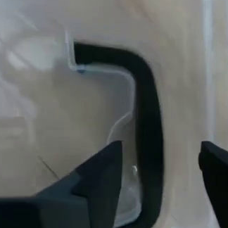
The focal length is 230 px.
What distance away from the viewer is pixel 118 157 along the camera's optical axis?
0.309 feet

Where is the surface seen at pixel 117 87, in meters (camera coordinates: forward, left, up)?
(0.126, -0.002, 0.014)

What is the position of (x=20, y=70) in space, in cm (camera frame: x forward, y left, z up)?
(11.8, 4.6, 2.1)

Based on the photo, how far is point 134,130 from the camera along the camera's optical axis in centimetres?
12.9

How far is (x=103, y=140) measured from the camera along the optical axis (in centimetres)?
12.8

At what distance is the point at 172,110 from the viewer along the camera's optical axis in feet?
0.431

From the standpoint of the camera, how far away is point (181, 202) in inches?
5.44

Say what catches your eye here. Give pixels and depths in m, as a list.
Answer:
- black seal (148, 125): 0.128 m

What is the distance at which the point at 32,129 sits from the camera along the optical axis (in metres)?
0.122

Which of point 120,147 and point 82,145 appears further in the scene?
point 82,145

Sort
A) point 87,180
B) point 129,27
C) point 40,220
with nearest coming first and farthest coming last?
point 40,220, point 87,180, point 129,27

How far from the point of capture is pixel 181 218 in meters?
0.139

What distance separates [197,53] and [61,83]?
0.080m

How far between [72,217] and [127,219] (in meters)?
0.092

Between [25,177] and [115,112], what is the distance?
57 millimetres

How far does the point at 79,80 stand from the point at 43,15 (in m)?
0.036

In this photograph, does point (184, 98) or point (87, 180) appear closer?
point (87, 180)

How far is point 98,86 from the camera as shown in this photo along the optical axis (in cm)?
12.4
